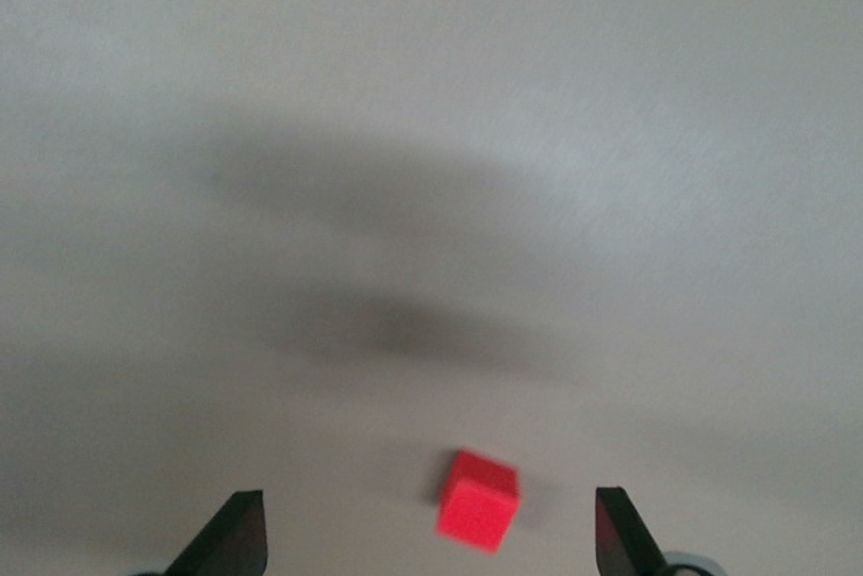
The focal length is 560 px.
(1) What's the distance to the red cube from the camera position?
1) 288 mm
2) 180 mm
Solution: 1) 288 mm
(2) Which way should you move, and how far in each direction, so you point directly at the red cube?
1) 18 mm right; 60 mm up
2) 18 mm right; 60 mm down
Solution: 2) 18 mm right; 60 mm down
